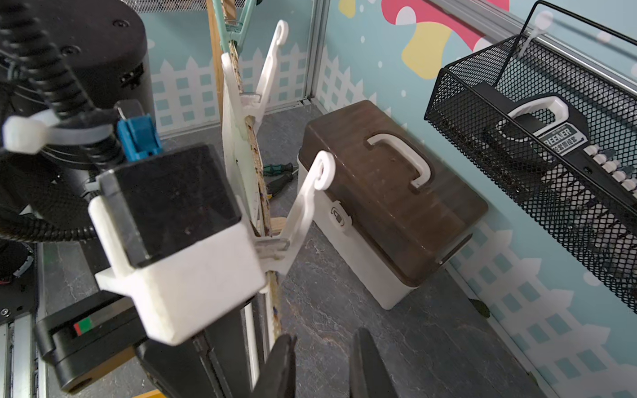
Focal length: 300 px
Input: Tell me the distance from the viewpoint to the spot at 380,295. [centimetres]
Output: 57.7cm
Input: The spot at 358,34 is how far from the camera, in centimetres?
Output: 74.6cm
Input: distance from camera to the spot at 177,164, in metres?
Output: 0.088m
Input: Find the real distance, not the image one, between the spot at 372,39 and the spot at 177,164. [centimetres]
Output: 73.4cm
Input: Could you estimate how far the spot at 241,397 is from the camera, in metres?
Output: 0.073m
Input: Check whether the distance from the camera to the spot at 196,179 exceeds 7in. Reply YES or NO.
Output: NO
